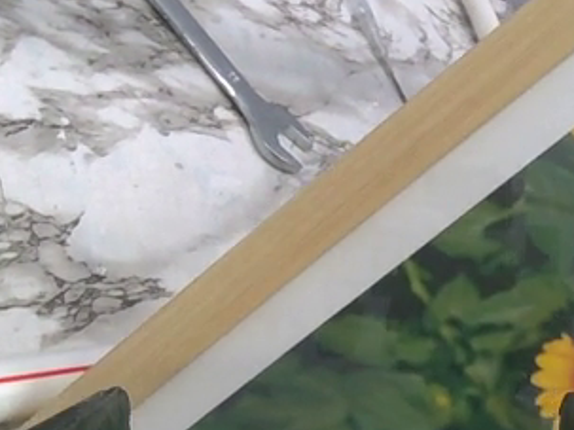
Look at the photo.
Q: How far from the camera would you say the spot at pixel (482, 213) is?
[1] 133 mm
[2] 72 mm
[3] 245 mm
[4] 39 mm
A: [3] 245 mm
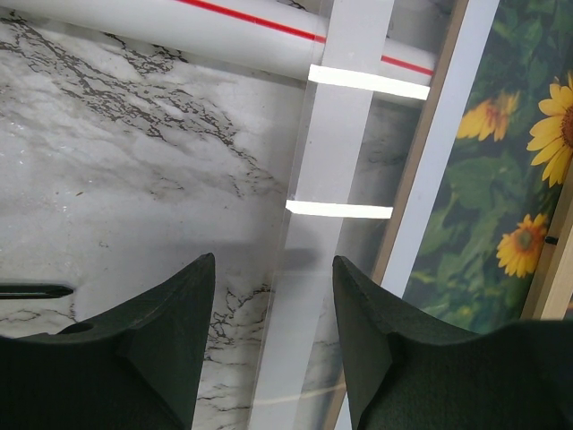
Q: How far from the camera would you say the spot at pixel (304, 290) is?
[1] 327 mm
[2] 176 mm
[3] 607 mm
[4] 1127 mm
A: [2] 176 mm
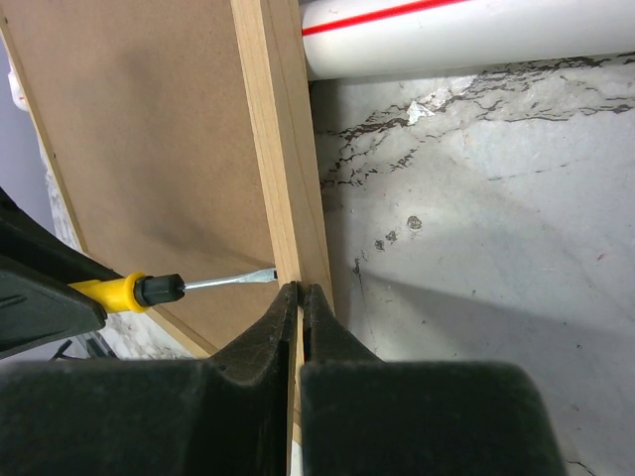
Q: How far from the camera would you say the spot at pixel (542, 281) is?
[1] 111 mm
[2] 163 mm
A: [1] 111 mm
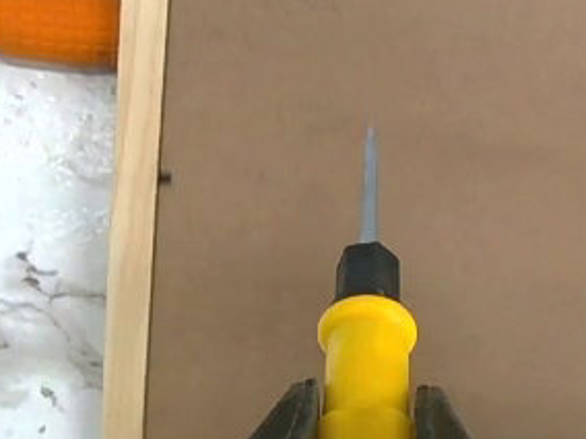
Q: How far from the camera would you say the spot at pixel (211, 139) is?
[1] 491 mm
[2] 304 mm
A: [2] 304 mm
